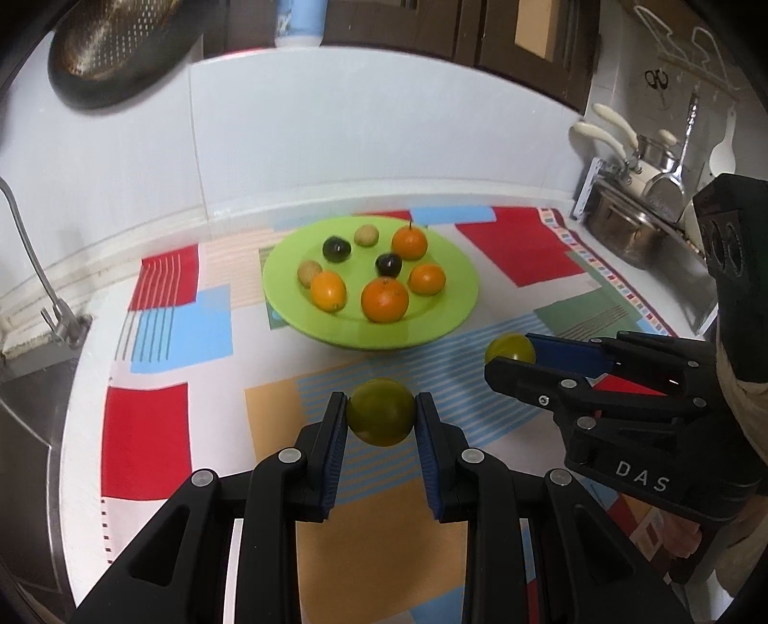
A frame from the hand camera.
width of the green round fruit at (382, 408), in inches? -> approx. 1.1 in
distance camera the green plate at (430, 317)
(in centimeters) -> approx. 25.7 cm
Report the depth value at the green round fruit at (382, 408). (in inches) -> approx. 4.2 in
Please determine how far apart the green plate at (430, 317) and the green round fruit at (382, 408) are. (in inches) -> approx. 6.3 in
